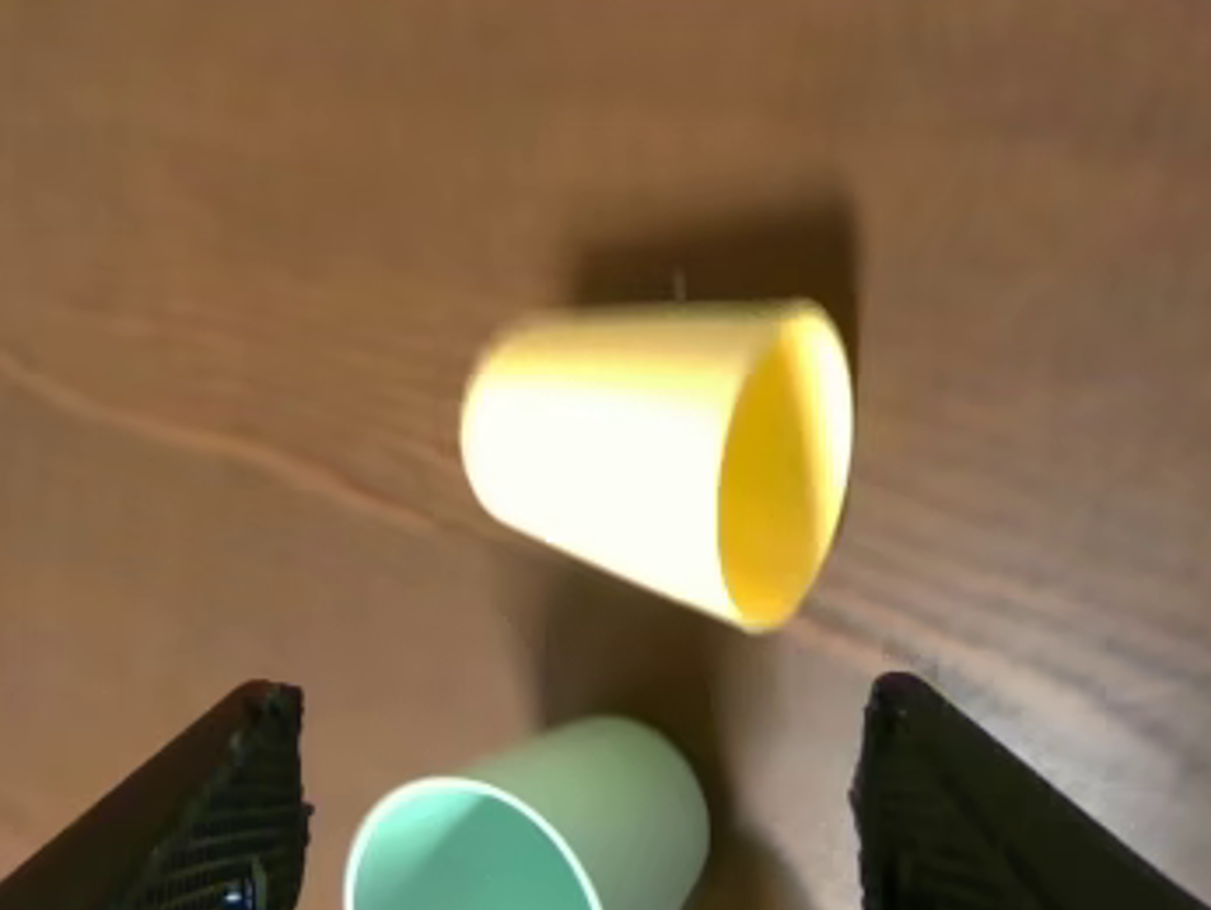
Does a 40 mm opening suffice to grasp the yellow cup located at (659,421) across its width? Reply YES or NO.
NO
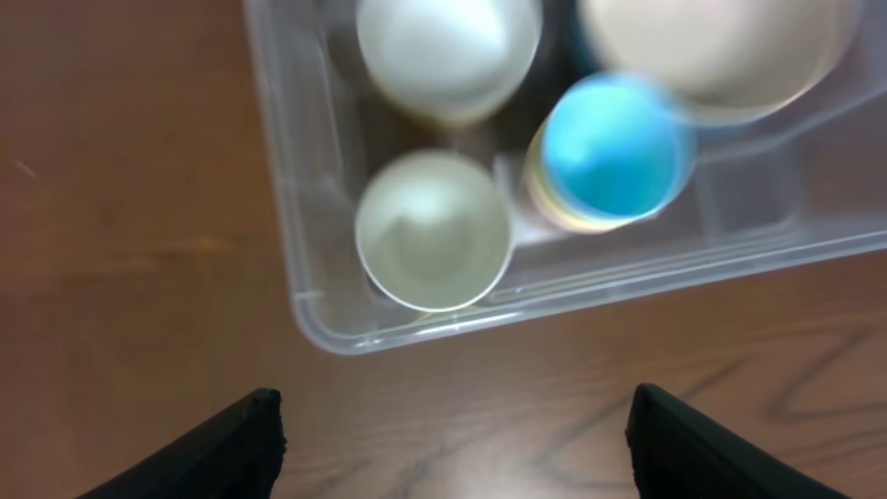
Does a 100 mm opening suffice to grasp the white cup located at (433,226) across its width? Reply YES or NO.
YES
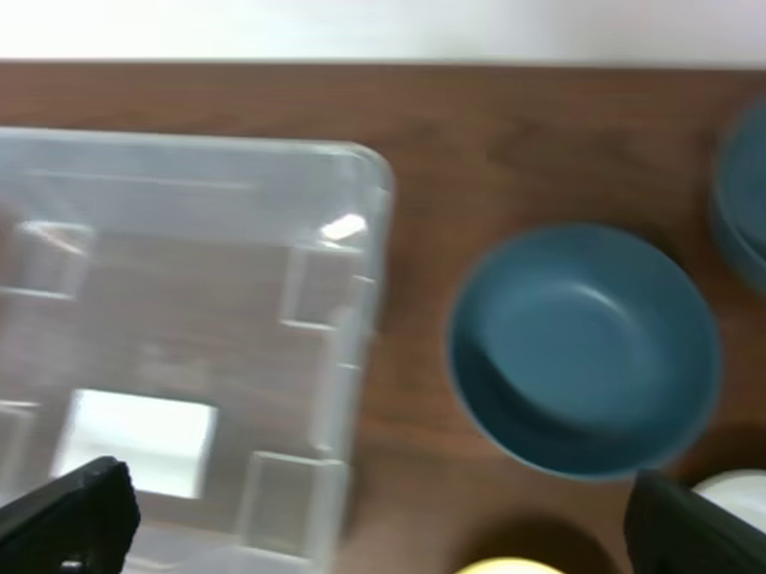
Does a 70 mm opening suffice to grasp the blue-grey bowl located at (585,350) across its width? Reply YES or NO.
NO
